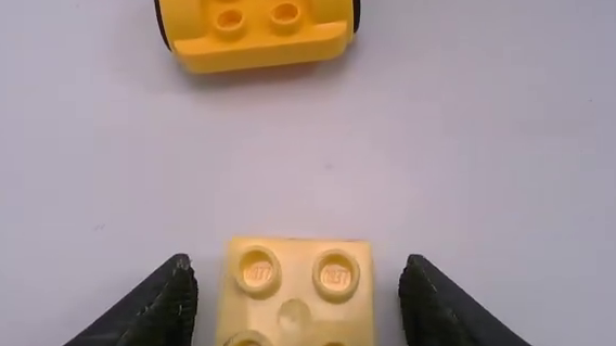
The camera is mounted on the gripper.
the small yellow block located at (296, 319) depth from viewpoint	8.5 cm.
